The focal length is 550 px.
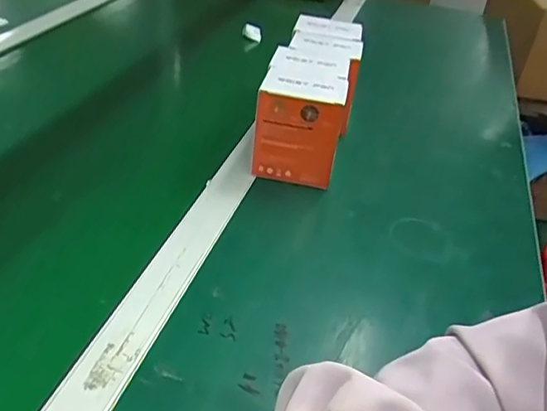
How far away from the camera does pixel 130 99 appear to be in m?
1.672

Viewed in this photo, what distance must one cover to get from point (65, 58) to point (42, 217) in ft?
1.899

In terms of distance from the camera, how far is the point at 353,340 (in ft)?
1.429

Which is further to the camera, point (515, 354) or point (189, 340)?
point (189, 340)

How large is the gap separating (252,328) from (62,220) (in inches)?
37.22

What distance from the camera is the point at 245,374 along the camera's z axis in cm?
39.8

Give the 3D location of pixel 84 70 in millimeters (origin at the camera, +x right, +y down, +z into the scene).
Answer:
(-555, -396, 1629)

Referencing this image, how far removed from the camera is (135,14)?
1428 mm

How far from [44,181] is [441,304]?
1091 mm

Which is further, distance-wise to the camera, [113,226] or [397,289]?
[113,226]

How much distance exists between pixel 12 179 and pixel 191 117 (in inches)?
18.48

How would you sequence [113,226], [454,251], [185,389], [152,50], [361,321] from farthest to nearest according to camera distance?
[152,50]
[113,226]
[454,251]
[361,321]
[185,389]

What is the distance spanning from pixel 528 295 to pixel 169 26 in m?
1.182

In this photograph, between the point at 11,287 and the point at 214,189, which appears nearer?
the point at 214,189

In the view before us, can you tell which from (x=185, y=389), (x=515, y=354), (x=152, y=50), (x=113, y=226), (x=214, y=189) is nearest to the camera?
(x=515, y=354)

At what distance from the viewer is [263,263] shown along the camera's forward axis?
506mm

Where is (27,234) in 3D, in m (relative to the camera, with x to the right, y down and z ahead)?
(-0.558, 0.065, 1.257)

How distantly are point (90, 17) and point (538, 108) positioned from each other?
3.891 feet

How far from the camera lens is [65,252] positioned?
124.4 centimetres

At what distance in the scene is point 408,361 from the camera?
332 millimetres

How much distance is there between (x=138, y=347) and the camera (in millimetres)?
408

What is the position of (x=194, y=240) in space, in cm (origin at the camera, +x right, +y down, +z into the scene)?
(-7.3, 3.3, 51.4)

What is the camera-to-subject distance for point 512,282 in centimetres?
49.1
